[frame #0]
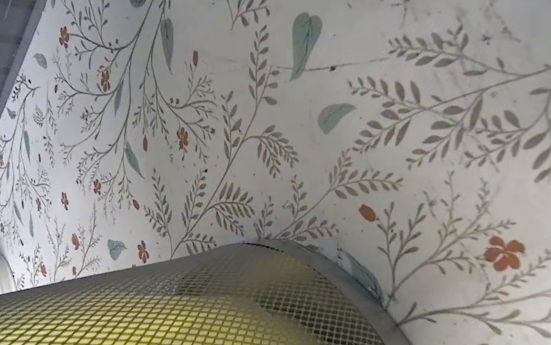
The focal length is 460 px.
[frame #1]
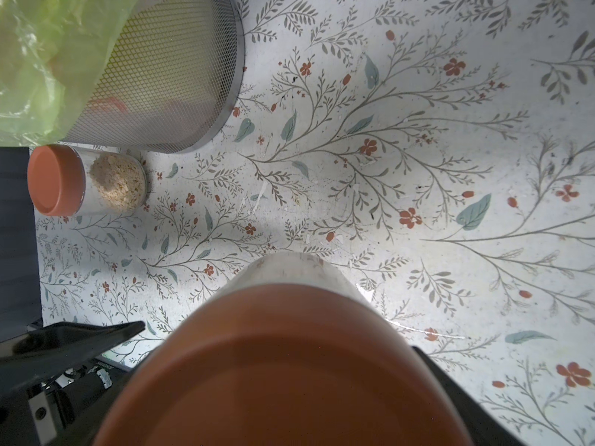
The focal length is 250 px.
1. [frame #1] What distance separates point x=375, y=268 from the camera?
0.260 metres
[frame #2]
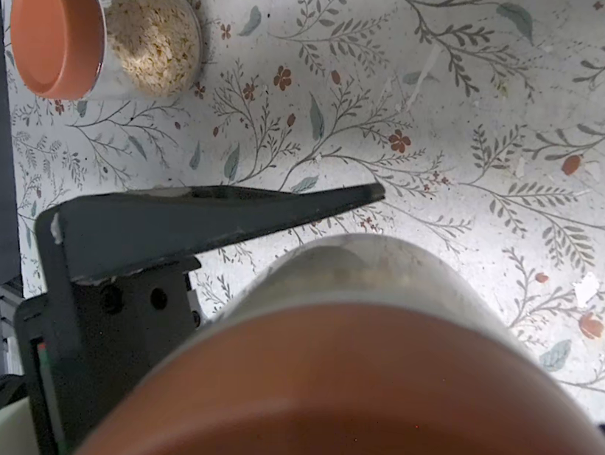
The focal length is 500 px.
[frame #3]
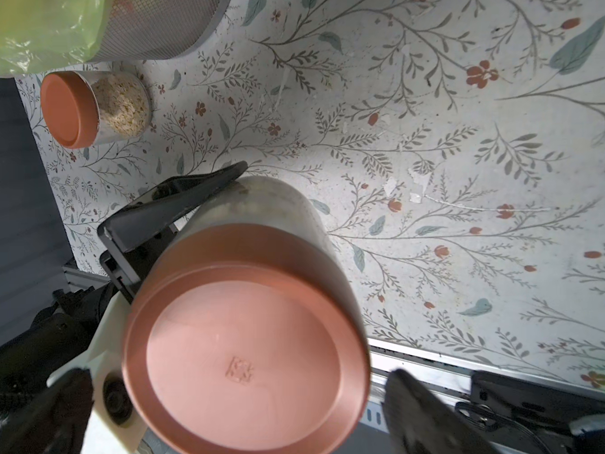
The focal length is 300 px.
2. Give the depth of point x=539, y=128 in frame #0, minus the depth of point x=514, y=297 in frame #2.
-0.105 metres
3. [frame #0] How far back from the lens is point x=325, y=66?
0.238 metres
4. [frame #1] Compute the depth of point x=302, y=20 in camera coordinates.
0.268 metres
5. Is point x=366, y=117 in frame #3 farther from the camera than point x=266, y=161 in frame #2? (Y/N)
N
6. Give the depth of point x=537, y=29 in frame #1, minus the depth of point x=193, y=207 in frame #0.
-0.128 metres
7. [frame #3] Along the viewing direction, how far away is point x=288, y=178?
0.351 metres
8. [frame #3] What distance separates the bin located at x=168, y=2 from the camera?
0.238 metres
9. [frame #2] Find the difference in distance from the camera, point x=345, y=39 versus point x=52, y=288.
0.168 metres
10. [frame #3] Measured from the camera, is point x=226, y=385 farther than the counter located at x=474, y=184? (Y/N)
N
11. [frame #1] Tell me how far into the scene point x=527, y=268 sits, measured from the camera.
0.212 metres
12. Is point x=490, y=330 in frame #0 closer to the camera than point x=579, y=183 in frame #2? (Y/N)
Y
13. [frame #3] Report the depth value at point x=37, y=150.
0.573 metres
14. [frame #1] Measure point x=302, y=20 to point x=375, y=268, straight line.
0.259 metres
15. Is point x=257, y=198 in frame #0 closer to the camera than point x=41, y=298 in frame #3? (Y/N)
Y
